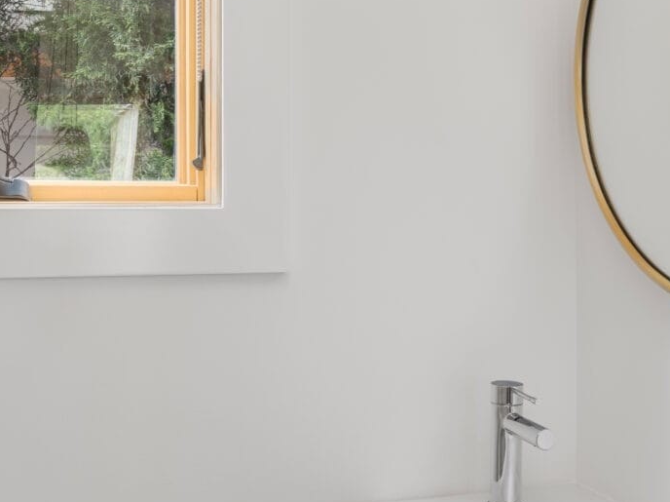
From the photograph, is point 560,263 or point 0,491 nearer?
point 0,491

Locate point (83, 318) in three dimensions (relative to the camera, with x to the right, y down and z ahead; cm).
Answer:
(-34, 9, 117)

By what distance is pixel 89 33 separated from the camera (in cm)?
126

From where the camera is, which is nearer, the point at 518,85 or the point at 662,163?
the point at 662,163

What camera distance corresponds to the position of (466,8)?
1.31m

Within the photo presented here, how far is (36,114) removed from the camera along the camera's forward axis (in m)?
1.25

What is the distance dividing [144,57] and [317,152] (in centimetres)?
30

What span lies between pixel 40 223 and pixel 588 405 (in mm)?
863

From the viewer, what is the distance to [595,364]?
1.33 m

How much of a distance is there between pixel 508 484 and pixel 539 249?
37 centimetres

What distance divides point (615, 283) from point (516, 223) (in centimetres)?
17

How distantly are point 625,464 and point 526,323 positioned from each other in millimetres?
251

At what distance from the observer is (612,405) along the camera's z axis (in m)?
1.29

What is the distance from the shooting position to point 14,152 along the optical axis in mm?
1241

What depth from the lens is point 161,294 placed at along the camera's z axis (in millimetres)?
1195

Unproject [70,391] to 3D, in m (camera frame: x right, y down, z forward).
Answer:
(-0.36, 0.19, 1.17)

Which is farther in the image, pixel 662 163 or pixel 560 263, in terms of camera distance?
pixel 560 263

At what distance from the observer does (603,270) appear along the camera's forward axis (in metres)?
1.31

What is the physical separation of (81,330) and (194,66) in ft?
1.40

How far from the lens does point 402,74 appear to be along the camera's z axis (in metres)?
1.28

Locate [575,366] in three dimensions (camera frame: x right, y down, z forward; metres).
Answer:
(0.39, 0.19, 1.38)
